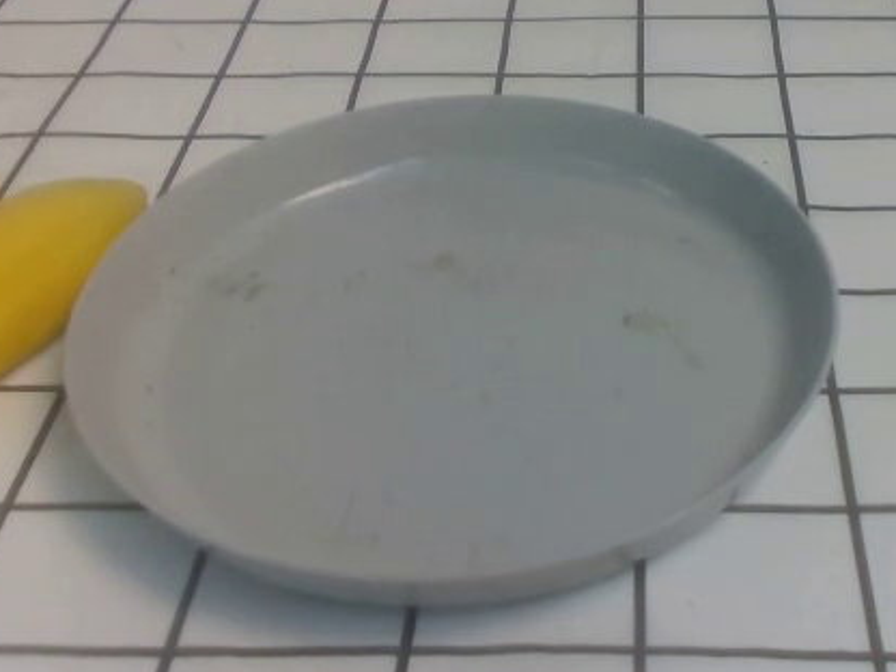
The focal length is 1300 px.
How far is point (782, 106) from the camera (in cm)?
46.5
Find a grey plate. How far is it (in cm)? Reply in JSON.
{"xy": [451, 358], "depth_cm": 35.1}
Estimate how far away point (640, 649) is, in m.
0.28
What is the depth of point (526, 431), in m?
0.33
